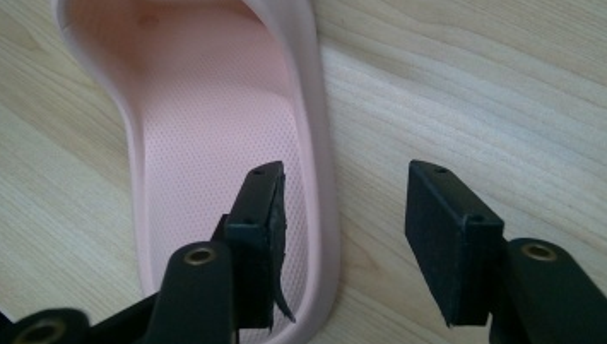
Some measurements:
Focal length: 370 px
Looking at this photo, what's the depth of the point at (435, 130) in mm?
180 millimetres.
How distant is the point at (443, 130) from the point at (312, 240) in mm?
86 millimetres.
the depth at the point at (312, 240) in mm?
149 millimetres.
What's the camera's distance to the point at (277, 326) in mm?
142 millimetres.
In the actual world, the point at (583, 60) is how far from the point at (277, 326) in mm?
190 millimetres.
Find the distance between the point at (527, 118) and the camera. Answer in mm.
175 millimetres.
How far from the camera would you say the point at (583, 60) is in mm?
177 millimetres.
